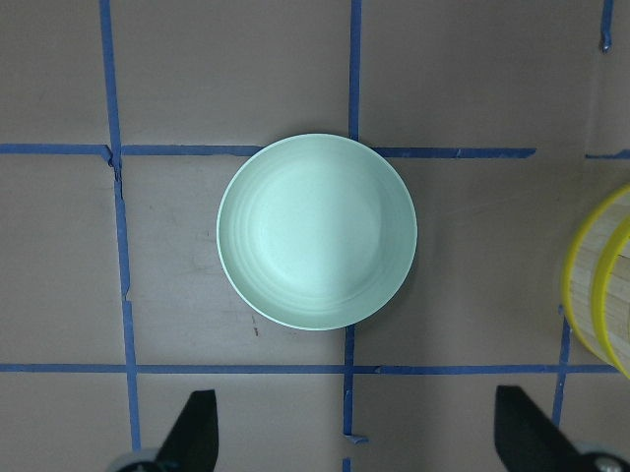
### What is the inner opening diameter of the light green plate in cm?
19.0 cm

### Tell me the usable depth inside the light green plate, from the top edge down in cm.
2.4 cm

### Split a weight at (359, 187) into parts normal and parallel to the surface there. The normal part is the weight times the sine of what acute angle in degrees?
80°

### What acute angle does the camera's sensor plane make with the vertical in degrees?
79°

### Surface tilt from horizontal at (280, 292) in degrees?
18°

